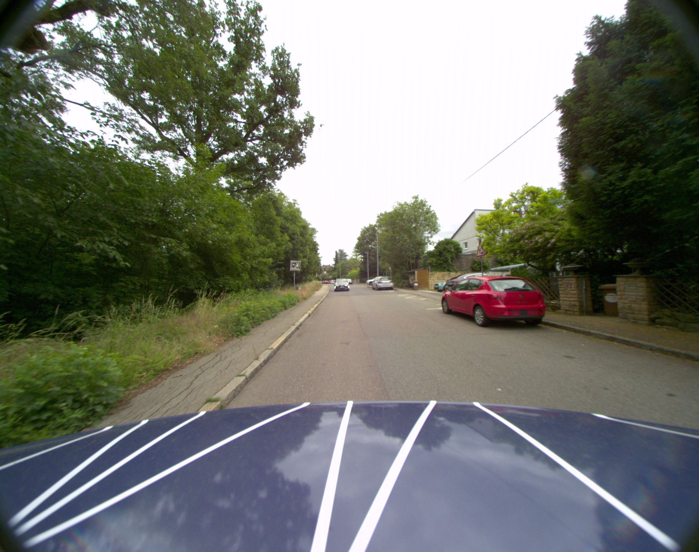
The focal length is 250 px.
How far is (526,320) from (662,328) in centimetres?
257

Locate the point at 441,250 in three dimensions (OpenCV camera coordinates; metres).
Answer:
(8.88, -2.79, 24.19)

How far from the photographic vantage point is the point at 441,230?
28025 mm

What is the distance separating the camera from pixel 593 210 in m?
5.32

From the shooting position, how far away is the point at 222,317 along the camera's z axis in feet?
23.5

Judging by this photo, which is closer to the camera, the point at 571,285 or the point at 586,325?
the point at 586,325

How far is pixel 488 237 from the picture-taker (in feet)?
42.9

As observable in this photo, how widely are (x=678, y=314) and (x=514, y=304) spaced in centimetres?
301

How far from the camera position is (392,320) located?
8874 millimetres

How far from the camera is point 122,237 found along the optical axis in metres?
6.81

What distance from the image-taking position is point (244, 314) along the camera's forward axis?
800 centimetres

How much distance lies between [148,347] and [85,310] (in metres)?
3.47

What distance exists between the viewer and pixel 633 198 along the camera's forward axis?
4679mm

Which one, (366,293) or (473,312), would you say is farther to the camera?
(366,293)

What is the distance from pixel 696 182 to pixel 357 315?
887 cm

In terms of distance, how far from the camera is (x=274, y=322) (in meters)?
9.05

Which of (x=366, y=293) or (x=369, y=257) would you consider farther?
(x=369, y=257)

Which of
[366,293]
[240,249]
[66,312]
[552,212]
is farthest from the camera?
[366,293]

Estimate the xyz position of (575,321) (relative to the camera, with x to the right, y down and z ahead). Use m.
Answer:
(6.51, 1.23, 7.13)

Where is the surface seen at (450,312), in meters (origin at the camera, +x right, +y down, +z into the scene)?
(3.63, 1.22, 8.94)

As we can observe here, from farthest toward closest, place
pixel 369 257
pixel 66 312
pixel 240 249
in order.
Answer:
pixel 369 257 → pixel 240 249 → pixel 66 312

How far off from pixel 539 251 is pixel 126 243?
13.3m

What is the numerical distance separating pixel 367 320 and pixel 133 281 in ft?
25.5
